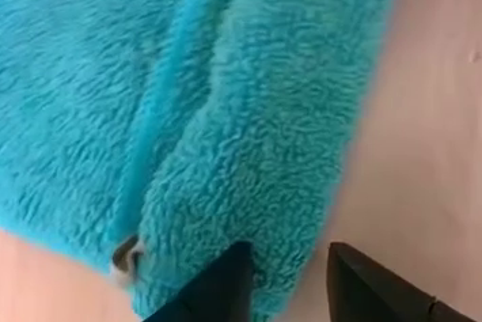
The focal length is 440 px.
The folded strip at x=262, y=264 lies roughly 0.6 centimeters from the fingertips.
